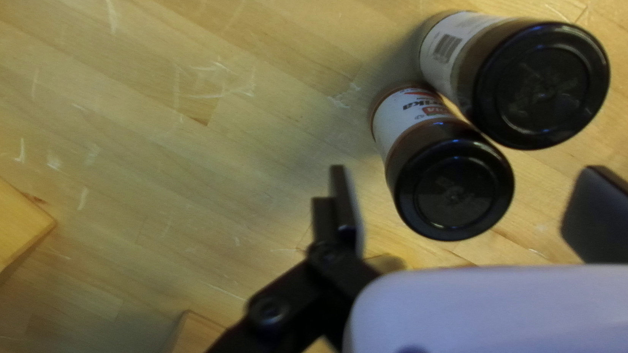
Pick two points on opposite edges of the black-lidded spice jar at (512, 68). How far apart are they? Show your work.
True span ~ 4.4 cm
Edge pixels: (504, 145), (518, 17)
Apparent span = sqrt((518 - 504)**2 + (145 - 17)**2) = 129 px
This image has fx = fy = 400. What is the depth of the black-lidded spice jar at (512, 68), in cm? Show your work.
Depth = focal length * true span / apparent span = 400 * 4.4 / 129 = 13.6 cm
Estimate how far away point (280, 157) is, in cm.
26.7
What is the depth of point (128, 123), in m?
0.27
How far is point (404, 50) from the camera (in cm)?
23.6
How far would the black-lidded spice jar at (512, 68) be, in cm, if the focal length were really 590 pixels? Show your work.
Depth = focal length * true span / apparent span = 590 * 4.4 / 129 = 20.1 cm
